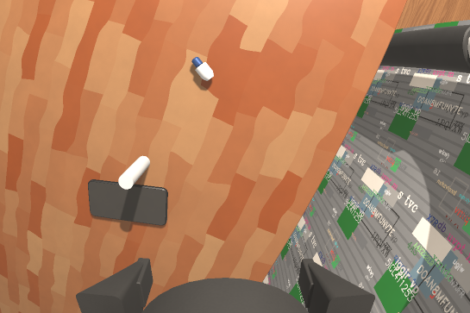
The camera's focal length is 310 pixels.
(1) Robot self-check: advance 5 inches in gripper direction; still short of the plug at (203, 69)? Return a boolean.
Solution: True
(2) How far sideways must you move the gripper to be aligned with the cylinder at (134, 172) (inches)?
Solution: 5.0 inches left
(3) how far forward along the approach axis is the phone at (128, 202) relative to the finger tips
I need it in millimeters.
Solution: 316 millimeters
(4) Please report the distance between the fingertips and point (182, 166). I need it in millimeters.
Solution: 330 millimeters
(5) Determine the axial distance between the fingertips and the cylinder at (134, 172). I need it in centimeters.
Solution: 25.0 centimeters
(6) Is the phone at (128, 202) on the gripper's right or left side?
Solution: Left
